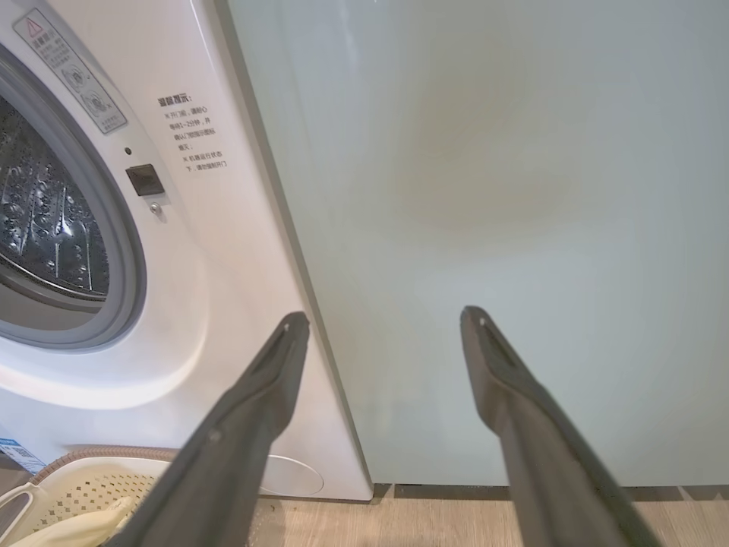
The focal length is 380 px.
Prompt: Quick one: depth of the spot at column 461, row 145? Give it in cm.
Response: 21.9 cm

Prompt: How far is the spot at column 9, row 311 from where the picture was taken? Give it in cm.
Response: 42.2 cm

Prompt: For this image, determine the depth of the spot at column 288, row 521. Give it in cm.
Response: 51.7 cm

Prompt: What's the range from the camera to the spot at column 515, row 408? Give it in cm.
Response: 7.5 cm

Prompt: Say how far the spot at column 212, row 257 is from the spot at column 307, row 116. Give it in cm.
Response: 13.5 cm

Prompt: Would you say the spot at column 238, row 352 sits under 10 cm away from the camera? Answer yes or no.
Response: no

